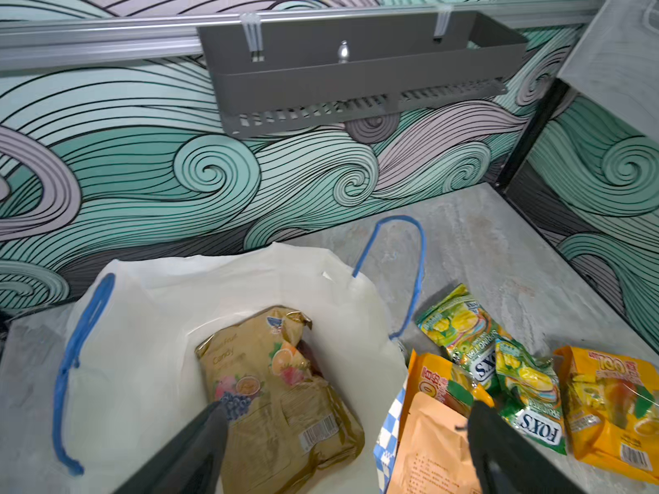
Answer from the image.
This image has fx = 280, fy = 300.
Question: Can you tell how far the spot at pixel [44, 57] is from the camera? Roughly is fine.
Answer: The camera is 32 centimeters from the spot at pixel [44, 57].

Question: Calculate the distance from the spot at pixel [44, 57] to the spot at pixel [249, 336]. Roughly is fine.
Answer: About 39 centimeters.

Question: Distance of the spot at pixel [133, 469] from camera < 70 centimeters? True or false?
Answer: True

